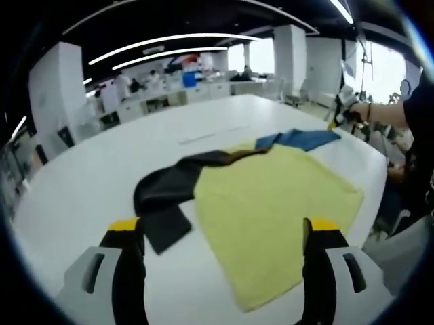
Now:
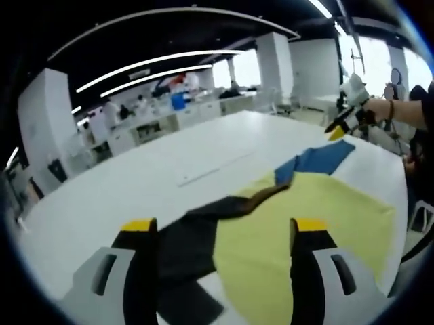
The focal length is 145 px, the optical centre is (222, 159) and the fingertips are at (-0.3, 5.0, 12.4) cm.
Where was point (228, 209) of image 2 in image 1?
[213, 158]
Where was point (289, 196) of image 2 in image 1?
[264, 159]
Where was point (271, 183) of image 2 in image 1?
[251, 147]
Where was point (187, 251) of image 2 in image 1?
[176, 184]
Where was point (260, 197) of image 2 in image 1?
[239, 155]
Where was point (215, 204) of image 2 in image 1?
[206, 154]
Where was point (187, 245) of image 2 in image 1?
[177, 180]
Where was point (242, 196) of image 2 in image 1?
[226, 151]
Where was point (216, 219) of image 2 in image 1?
[203, 165]
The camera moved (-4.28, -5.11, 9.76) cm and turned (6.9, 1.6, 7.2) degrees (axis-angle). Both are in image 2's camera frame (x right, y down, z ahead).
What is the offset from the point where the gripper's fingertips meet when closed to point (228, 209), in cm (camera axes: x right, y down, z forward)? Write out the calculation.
Same point in image 1: (213, 158)
Lens distortion: too large to triangulate
Estimated depth ≈ 27.3 cm
Right of the camera ≈ 1.2 cm
Down from the camera ≈ 10.0 cm
From the fingertips = (right, down, depth) − fingertips = (1.2, 10.0, 27.3) − (-0.3, 5.0, 12.4) = (1.5, 5.0, 14.9) cm
Between the fingers? no
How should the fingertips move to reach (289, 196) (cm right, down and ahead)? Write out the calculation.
Same point in image 1: (264, 159)
Lens distortion: too large to triangulate
Estimated depth ≈ 28.5 cm
Right of the camera ≈ 14.7 cm
Down from the camera ≈ 8.3 cm
From the fingertips = (right, down, depth) − fingertips = (14.7, 8.3, 28.5) − (-0.3, 5.0, 12.4) = (15.0, 3.3, 16.1) cm
Between the fingers? no
